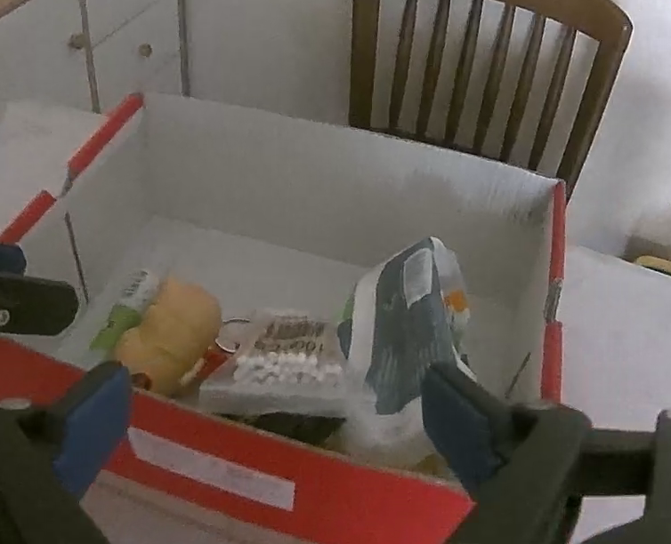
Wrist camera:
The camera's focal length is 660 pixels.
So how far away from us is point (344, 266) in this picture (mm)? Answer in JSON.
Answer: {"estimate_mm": 457}
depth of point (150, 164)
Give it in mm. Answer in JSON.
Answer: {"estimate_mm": 445}
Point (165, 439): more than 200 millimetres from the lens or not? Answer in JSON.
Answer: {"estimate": true}
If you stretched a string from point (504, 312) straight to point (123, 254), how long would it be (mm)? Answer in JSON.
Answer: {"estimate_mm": 264}
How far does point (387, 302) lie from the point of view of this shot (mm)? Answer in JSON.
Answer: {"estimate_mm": 350}
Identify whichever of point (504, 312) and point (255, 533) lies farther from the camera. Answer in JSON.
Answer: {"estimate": "point (504, 312)"}
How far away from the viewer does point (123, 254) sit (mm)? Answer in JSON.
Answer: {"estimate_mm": 446}
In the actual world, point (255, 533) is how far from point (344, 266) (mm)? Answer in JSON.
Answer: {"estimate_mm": 201}
